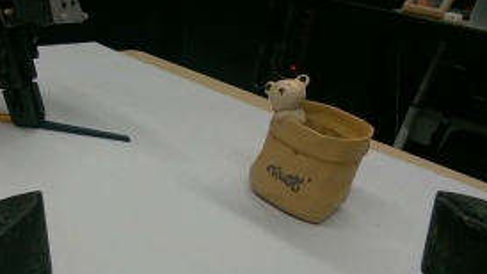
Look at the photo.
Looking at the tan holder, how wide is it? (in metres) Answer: 0.074
